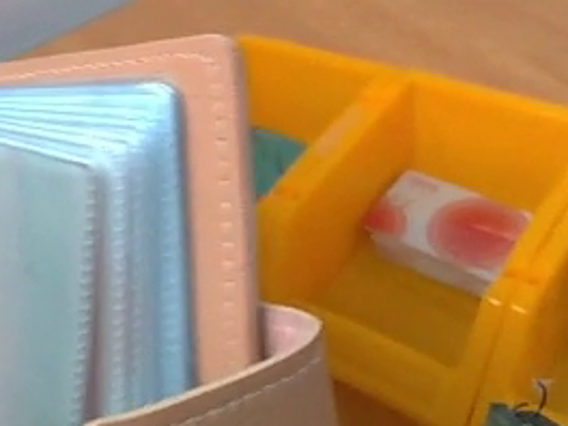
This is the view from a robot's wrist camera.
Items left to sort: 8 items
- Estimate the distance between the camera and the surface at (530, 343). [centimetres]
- Approximately 38.5 cm.
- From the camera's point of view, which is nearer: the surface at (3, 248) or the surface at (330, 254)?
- The surface at (3, 248).
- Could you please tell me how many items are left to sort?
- There are 8 items left to sort.
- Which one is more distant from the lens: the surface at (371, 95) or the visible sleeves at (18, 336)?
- The surface at (371, 95).
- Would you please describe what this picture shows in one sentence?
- A peach-coloured stitched holder with clear plastic sleeves is in the foreground beside a beige stitched piece, with a yellow-orange compartment tray holding a small white and red item behind it on a wooden surface.
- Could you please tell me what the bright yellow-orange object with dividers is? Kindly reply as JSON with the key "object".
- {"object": "plastic tray with compartments"}
